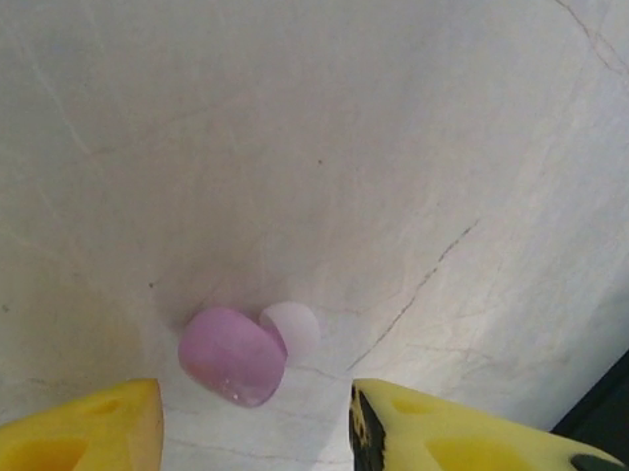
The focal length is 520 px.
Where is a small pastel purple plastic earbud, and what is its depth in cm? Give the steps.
Pixel: (236, 357)
Opposite edges: (211, 308), (283, 373)
Size in the image = √((283 − 211)² + (373 − 308)²) = 97 px
Actual size ≈ 1.7 cm
Depth = focal length × actual size / size in the image = 520 × 1.7 / 97 = 9.1 cm
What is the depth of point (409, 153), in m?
0.10
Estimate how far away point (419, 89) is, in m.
0.09
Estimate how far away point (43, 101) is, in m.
0.07
